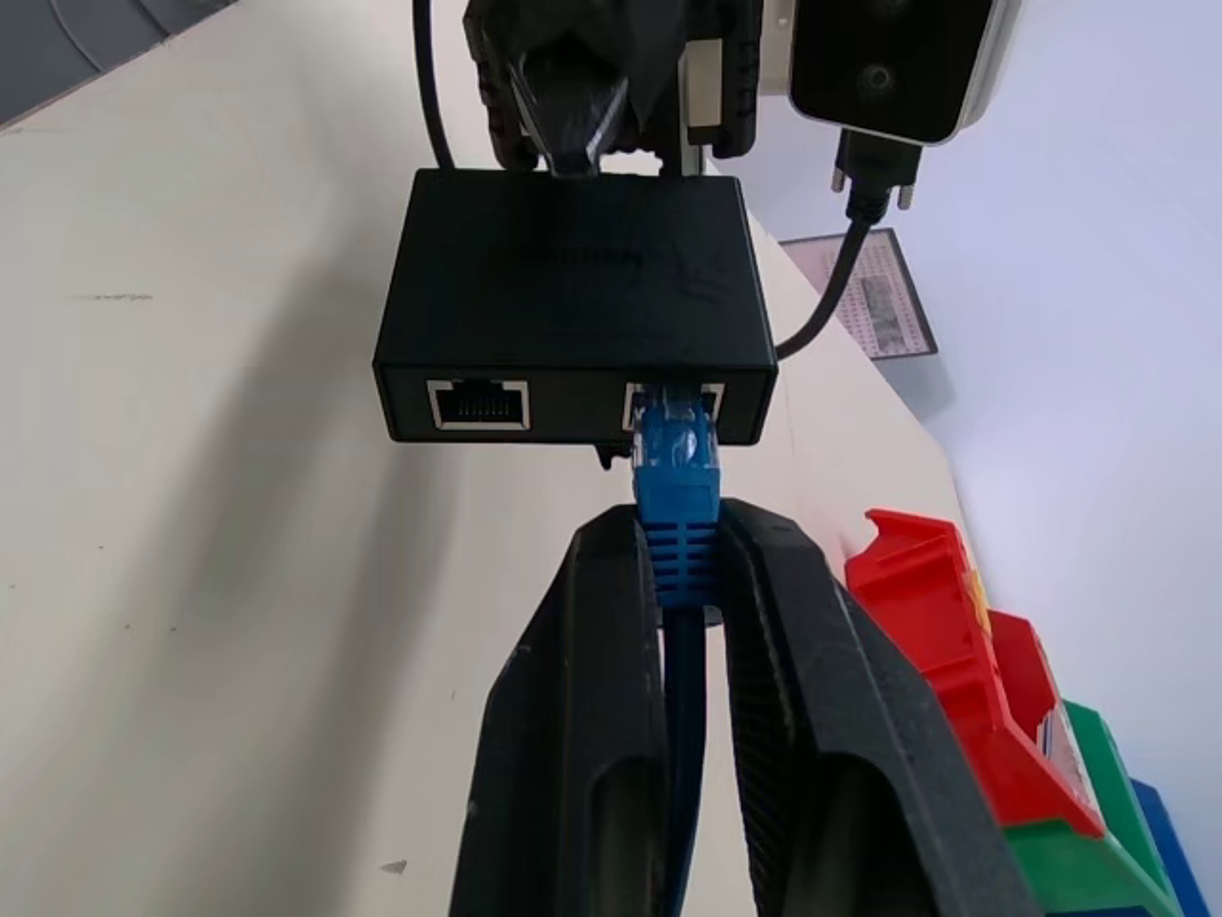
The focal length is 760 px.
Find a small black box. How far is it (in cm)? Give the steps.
Pixel: (545, 297)
Edges: (387, 304), (763, 312)
Apparent span = sqrt((763 - 387)**2 + (312 - 304)**2) = 376 px
Real span ~ 6.1 cm
Distance from the camera = focal length * real span / apparent span = 760 * 6.1 / 376 = 12.3 cm
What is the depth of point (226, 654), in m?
0.18
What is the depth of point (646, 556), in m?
0.08
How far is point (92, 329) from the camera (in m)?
0.19
